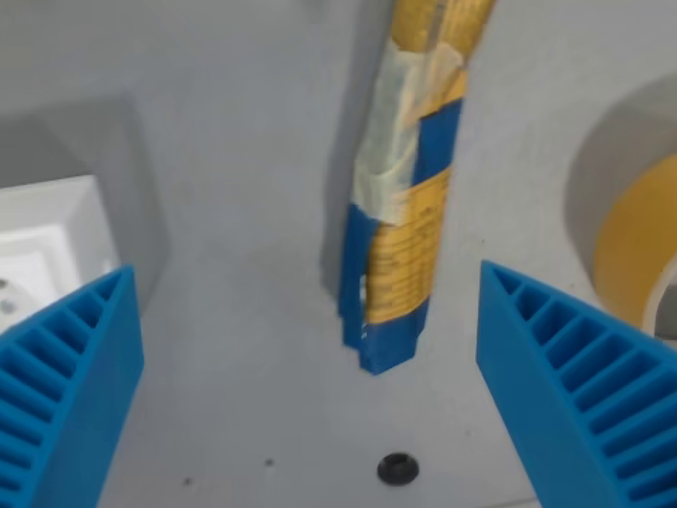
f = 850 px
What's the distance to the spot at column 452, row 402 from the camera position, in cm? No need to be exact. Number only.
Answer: 36
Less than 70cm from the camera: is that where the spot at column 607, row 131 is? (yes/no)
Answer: yes
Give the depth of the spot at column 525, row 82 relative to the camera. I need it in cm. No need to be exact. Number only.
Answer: 30
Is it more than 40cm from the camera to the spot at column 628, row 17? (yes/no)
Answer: no
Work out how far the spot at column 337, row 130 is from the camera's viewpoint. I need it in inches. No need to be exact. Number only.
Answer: 12
